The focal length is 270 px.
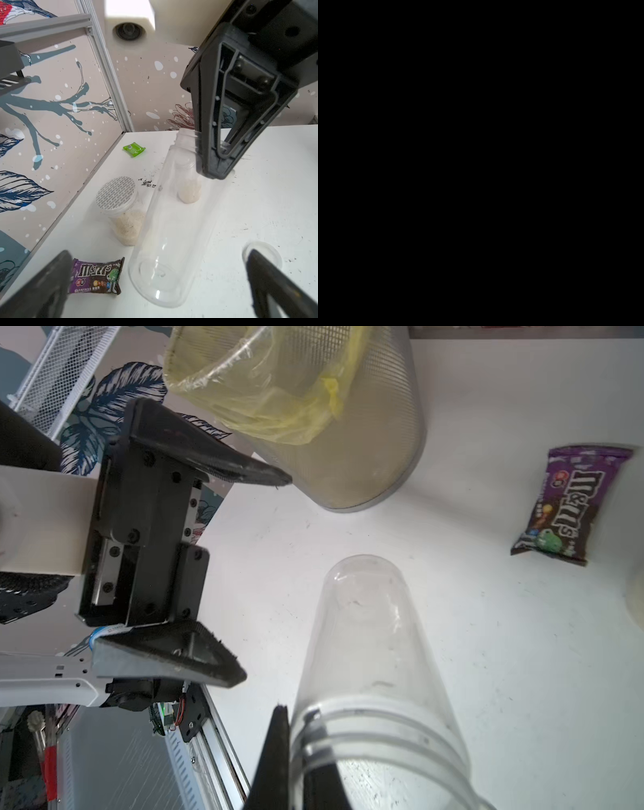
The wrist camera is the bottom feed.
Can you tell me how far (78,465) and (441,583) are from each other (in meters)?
0.688

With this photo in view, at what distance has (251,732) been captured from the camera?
0.421 m

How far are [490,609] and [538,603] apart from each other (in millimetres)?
41

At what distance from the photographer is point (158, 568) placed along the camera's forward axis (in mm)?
162

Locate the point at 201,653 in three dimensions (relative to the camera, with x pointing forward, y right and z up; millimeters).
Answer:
(163, -76, -49)

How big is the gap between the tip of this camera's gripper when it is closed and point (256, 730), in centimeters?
38.4

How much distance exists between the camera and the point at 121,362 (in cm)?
47.3

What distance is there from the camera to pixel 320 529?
1.554ft

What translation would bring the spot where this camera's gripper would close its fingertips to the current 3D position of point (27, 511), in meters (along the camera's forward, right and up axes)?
(0.016, -0.127, 0.074)

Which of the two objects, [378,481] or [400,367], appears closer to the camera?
[400,367]

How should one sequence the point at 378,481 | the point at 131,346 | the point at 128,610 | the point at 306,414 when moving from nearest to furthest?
the point at 128,610
the point at 306,414
the point at 378,481
the point at 131,346

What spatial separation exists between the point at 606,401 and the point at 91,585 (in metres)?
0.511

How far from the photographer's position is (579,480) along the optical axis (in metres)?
0.300

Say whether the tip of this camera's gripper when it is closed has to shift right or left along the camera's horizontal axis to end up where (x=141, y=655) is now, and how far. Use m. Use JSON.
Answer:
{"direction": "left", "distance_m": 0.083}

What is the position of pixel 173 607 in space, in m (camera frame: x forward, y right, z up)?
(0.174, -0.101, -0.024)

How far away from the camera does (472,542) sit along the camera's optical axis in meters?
0.350

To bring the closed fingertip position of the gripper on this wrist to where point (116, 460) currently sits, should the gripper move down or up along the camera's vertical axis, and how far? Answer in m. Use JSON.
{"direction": "up", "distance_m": 0.101}

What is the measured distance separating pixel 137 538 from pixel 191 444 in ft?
0.191

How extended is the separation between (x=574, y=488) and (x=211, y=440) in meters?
0.352

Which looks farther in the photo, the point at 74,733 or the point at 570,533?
the point at 74,733

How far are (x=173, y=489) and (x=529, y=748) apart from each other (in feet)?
1.193

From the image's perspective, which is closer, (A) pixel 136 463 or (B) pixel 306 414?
(A) pixel 136 463

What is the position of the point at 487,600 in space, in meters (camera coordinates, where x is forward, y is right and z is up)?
(0.324, 0.184, -0.034)

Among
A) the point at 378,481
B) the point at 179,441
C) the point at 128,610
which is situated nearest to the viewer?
the point at 179,441

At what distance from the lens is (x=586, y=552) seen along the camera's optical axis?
0.296 meters

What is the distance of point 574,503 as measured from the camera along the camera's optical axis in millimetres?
292

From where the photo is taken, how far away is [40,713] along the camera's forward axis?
2.472ft
